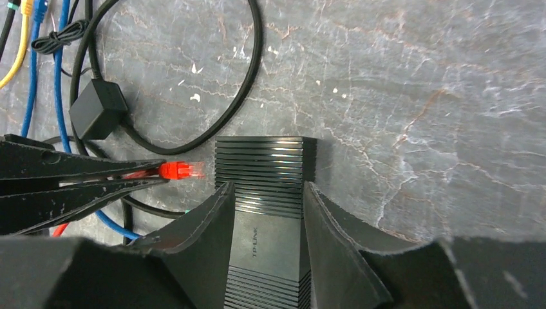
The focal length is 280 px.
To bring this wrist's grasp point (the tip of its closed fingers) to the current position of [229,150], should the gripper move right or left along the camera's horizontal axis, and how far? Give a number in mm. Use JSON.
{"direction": "left", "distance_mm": 26}

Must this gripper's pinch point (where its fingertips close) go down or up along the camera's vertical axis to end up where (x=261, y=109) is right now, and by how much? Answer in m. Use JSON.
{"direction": "up", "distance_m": 0.052}

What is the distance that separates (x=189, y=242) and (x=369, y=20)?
176mm

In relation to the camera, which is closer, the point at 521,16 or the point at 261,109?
the point at 521,16

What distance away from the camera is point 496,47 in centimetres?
15.1

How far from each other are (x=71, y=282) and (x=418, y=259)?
4.5cm

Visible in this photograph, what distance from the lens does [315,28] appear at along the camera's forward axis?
0.19m

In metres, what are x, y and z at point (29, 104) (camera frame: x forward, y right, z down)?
(0.341, -0.300, -0.063)

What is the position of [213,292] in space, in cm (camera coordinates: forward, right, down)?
(9.0, -1.9, 4.5)

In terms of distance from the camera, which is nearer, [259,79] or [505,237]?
[505,237]

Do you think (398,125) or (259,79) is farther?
(259,79)

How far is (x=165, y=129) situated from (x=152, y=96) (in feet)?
0.12

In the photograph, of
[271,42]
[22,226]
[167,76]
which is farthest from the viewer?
[167,76]

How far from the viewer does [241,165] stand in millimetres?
180

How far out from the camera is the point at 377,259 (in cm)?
4.6

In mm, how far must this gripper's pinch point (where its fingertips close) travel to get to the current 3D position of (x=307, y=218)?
32

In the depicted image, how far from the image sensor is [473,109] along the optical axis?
0.15 meters

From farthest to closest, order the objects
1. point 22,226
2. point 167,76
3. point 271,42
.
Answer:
point 167,76 → point 271,42 → point 22,226

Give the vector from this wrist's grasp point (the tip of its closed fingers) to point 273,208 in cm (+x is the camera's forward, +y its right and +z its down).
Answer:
(2.4, 0.3, 1.6)

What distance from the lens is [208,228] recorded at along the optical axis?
8.6 centimetres

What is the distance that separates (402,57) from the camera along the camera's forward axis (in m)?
0.17

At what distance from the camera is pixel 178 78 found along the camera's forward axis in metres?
0.25

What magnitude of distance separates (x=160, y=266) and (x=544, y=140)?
18.7 cm

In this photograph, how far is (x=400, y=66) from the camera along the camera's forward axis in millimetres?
171

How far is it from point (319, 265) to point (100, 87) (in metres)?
0.25

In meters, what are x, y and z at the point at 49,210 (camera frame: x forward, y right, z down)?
(0.153, -0.124, 0.030)

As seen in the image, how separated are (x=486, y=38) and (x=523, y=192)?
0.09 meters
